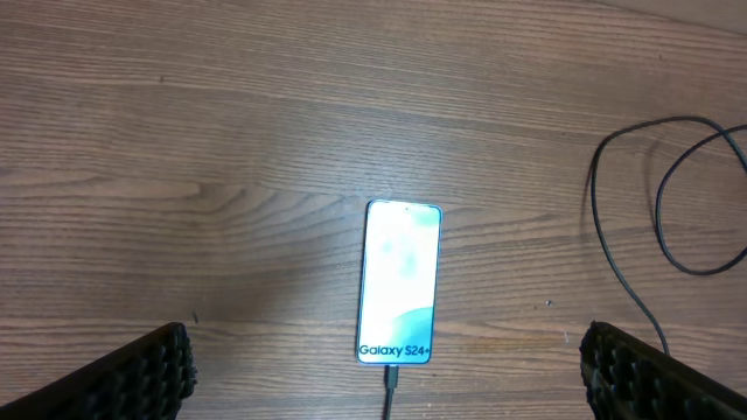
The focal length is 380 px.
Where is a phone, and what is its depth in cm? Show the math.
Location: (400, 280)
Endpoints: (393, 364), (405, 202)
Apparent size = √((405 - 393)² + (364 - 202)²) = 162 px
True size ≈ 15.8 cm
Distance = focal length · true size / apparent size = 380 · 15.8 / 162 = 37.1 cm
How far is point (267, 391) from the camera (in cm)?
35.0
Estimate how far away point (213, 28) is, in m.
0.353
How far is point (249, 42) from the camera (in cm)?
35.9
